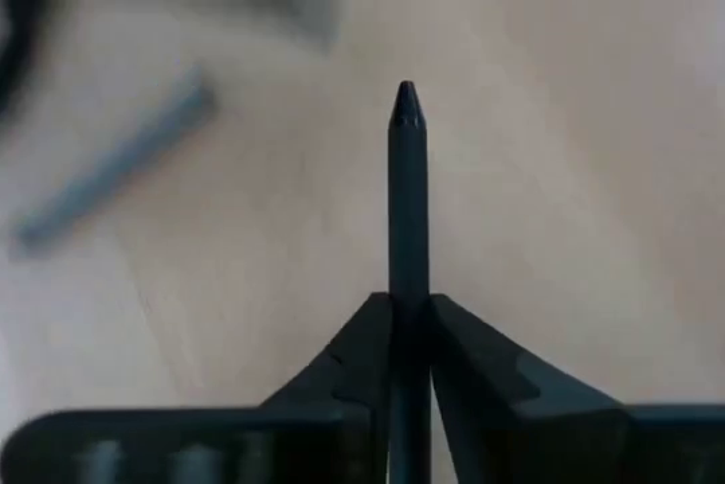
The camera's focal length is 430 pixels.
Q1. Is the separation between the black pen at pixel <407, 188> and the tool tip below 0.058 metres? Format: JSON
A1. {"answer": true}

